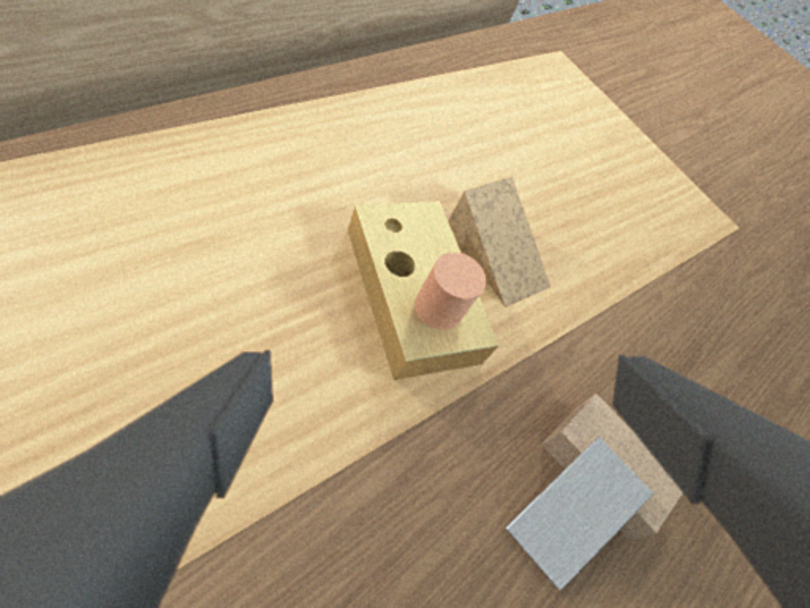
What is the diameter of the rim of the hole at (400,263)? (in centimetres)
2.1
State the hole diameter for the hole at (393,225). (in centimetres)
1.3
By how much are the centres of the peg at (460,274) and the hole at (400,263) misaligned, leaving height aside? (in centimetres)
3.9
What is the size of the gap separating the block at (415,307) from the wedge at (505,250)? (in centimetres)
1.6
